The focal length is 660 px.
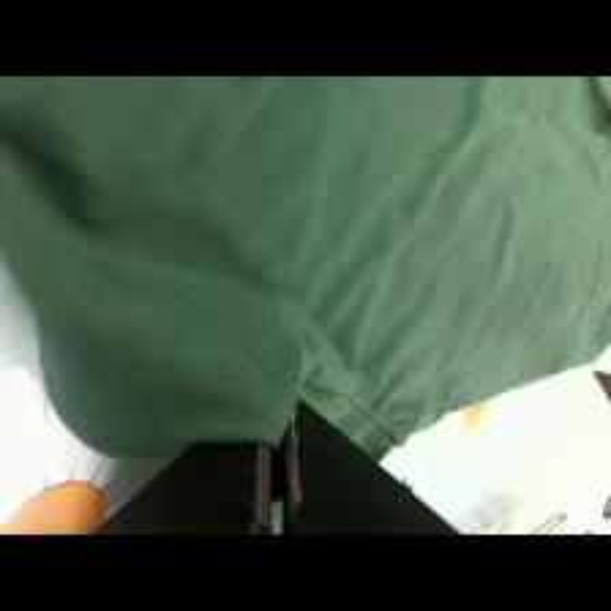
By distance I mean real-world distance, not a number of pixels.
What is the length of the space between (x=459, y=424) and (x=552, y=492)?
1.027 ft

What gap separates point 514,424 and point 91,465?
1.253ft

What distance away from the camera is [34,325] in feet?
0.58

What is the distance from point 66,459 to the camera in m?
0.20

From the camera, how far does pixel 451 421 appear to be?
41.1 centimetres

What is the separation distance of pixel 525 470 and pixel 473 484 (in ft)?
0.37

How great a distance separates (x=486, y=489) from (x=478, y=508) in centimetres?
1.6

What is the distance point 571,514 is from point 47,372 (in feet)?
2.47

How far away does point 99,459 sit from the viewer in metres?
0.21

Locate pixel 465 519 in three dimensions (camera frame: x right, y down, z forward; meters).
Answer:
(0.136, 0.154, 0.495)

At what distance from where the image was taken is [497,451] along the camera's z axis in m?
0.50

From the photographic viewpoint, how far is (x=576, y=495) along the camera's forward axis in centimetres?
75.7

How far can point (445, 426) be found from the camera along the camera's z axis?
16.04 inches

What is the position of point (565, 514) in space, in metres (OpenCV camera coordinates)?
(0.322, 0.228, 0.752)

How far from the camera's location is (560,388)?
0.56m

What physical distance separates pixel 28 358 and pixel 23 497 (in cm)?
4.4

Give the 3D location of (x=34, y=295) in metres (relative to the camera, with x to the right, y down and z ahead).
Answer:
(-0.065, -0.005, 0.170)

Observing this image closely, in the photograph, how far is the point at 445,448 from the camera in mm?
420
